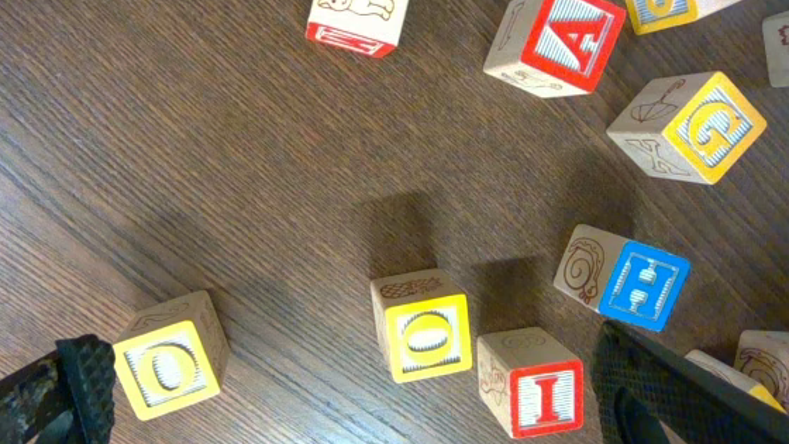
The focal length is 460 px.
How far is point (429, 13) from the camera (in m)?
0.184
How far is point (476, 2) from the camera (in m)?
0.185
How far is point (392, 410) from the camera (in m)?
0.204
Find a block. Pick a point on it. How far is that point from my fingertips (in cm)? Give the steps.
Where the fingertips would meet: pixel (333, 359), depth ≈ 9.5 cm
Block: pixel (555, 40), depth ≈ 15.8 cm
Forward = object depth - fingertip depth = 15.8 - 9.5 = 6.3 cm
Right of the fingertips ≈ 7.7 cm
Down from the fingertips ≈ -8.8 cm
Straight-line distance = √(forward² + right² + down²) = √(6.3² + 7.7² + (-8.8)²) = 13.3 cm
